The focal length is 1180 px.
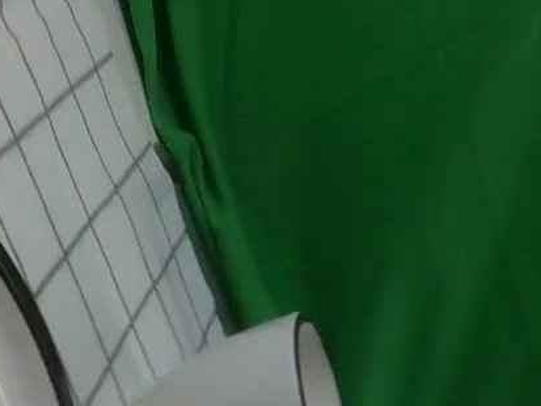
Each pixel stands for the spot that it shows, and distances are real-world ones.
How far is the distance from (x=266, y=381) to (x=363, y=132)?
0.810 ft

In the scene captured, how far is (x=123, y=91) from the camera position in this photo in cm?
59.2

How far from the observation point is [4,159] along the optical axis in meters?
0.431

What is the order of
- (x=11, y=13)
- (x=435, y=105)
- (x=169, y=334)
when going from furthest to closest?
(x=435, y=105), (x=169, y=334), (x=11, y=13)

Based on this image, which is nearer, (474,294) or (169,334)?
(169,334)

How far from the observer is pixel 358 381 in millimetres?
678

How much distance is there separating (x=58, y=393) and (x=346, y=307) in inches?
12.99

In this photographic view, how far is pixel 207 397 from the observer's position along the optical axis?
0.426 meters

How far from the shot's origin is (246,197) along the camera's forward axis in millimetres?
652

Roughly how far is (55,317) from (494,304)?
304 millimetres

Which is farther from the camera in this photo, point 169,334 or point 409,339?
point 409,339

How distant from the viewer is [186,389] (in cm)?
43.2

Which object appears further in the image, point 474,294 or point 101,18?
point 474,294

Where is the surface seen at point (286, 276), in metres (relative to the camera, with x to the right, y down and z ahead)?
(0.009, 0.042, 0.664)

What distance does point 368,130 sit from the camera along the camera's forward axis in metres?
0.636

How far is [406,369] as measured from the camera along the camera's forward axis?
674mm

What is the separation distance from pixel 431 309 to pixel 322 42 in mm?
162

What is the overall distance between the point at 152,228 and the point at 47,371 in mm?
219

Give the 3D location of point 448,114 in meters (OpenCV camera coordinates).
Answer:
(0.095, -0.047, 0.629)

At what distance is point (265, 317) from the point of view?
0.660 meters

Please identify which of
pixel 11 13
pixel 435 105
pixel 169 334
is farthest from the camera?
pixel 435 105

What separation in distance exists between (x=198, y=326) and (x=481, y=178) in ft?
0.570

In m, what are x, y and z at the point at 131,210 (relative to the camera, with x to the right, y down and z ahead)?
(-0.063, 0.004, 0.548)
